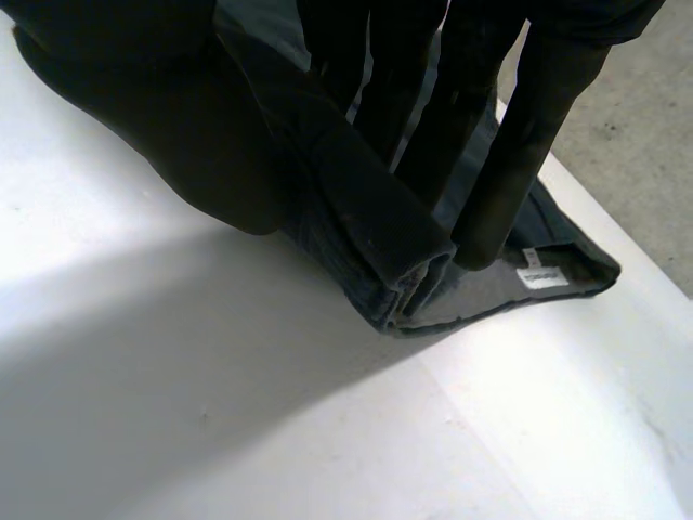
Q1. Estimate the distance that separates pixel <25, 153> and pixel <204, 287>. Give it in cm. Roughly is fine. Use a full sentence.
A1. Measured point to point, pixel <25, 153> and pixel <204, 287> are 8 cm apart.

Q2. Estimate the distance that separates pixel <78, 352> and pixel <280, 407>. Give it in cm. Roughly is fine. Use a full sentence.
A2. Measured point to point, pixel <78, 352> and pixel <280, 407> are 7 cm apart.

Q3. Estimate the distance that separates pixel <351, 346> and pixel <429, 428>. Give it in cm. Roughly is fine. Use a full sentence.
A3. Measured point to point, pixel <351, 346> and pixel <429, 428> are 5 cm apart.

